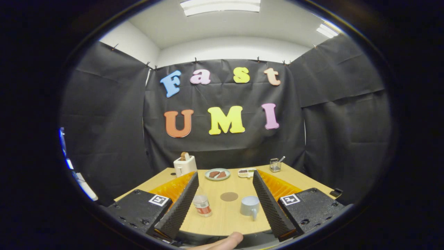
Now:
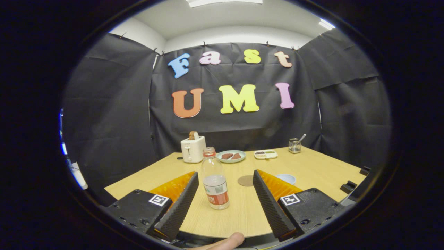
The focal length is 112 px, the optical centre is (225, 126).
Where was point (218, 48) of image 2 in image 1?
[209, 66]
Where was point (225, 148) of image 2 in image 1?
[213, 166]
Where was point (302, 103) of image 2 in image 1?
[288, 122]
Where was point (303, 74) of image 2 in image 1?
[291, 91]
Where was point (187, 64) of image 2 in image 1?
[178, 82]
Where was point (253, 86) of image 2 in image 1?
[240, 108]
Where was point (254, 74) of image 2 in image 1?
[242, 94]
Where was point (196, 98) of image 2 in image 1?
[186, 119]
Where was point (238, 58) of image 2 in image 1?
[227, 77]
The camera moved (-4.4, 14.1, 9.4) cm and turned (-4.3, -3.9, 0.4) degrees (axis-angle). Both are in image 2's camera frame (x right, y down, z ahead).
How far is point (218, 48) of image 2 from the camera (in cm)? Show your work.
Same point in image 1: (209, 66)
Lens distortion: too large to triangulate
Depth by eye ≈ 101.2 cm
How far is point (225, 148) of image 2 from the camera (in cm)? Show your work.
Same point in image 1: (213, 166)
Lens distortion: too large to triangulate
Depth by eye ≈ 98.4 cm
